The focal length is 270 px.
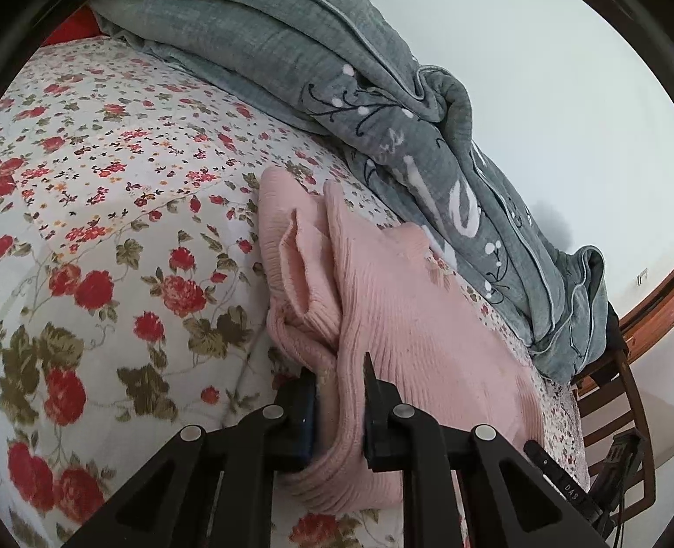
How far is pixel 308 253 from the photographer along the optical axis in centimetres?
12.4

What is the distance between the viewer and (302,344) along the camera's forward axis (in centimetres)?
10.2

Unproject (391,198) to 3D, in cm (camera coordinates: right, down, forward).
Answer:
(7.8, -10.9, 37.4)

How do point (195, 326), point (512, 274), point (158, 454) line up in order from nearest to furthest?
point (158, 454) < point (195, 326) < point (512, 274)

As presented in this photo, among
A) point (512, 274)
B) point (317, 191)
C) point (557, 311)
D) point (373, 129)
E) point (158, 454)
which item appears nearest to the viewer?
point (158, 454)

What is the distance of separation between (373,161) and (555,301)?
51.5 centimetres

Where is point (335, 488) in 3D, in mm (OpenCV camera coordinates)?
(-1, 71, 69)

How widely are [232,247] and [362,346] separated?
9.1 cm

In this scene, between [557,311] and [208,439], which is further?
[557,311]

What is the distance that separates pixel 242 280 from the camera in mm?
136

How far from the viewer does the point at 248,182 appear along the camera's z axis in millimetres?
192

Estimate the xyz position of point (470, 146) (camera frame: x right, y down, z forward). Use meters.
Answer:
(0.216, -0.212, 0.365)

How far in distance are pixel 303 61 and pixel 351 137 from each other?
0.416 feet

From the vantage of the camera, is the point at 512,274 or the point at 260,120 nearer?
the point at 260,120

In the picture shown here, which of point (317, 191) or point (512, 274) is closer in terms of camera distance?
point (317, 191)

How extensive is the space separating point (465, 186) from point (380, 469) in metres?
0.401

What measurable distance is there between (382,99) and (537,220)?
72.2 cm

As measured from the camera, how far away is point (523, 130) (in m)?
0.543

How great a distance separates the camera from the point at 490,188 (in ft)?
1.296

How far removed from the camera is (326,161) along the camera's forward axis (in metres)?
0.342

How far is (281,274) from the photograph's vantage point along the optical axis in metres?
0.115

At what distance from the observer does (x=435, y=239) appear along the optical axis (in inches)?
15.46

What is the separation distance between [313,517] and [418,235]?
0.289 metres
